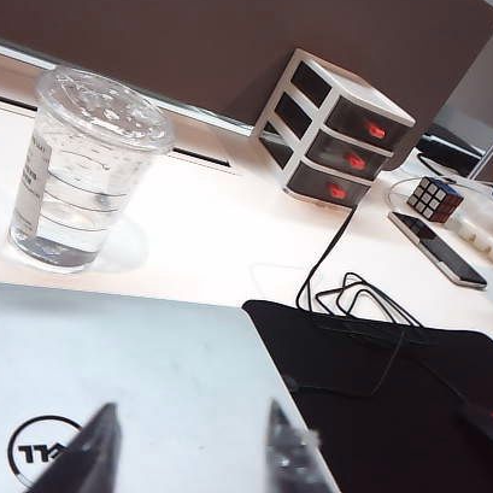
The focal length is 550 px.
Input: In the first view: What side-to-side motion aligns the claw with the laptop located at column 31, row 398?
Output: 3.8 in to the left
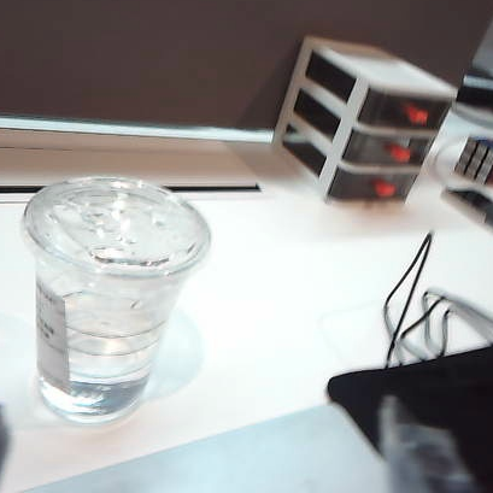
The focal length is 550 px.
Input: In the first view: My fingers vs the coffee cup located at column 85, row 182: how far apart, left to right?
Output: 3.6 in to the left
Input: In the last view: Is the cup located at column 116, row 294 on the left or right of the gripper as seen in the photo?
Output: Left
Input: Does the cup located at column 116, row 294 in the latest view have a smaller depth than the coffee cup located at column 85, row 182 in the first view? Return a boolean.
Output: True
